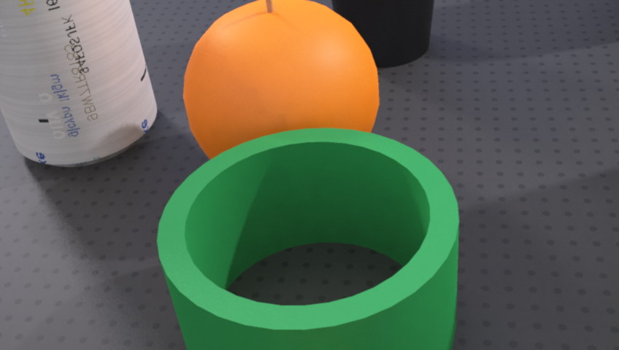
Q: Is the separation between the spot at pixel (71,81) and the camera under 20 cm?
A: No.
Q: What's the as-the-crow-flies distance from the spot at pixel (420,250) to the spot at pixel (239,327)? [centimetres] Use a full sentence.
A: From the spot at pixel (420,250) to the spot at pixel (239,327) it is 5.6 cm.
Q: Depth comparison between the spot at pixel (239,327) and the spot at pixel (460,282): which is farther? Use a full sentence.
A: Comparing the spot at pixel (460,282) and the spot at pixel (239,327), the more distant object is the spot at pixel (460,282).
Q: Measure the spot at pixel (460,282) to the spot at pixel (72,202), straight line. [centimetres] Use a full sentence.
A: The estimated distance from the spot at pixel (72,202) to the spot at pixel (460,282) is 17.0 cm.
